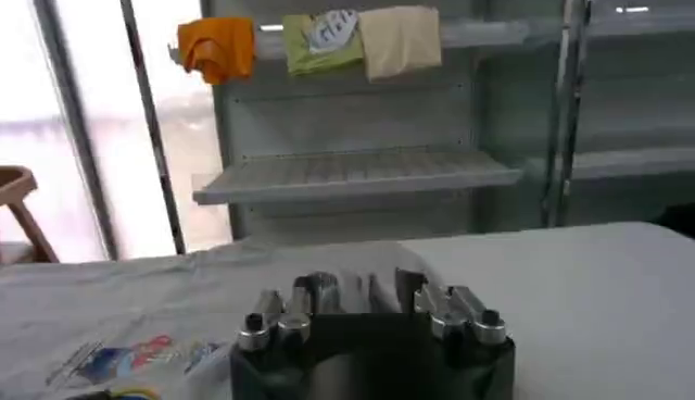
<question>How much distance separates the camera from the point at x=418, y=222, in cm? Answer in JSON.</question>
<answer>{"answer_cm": 138.1}</answer>
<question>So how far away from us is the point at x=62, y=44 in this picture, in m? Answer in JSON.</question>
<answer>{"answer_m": 1.433}</answer>
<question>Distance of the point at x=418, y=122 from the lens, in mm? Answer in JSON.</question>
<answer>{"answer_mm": 1303}</answer>
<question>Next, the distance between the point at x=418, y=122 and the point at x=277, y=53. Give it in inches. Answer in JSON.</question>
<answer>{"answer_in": 23.6}</answer>
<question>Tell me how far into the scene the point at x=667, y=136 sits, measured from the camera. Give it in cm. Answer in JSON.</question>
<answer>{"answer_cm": 126.9}</answer>
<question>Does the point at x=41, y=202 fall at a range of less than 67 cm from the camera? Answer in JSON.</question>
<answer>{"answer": false}</answer>
